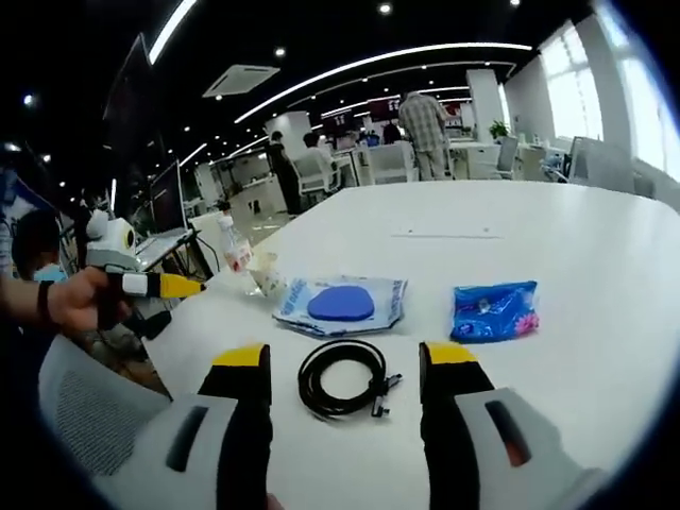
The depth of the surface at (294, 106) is 201 inches.
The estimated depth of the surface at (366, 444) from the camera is 6 inches.
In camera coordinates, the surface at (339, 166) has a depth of 133 inches.
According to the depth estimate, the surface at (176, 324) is 16 inches from the camera.
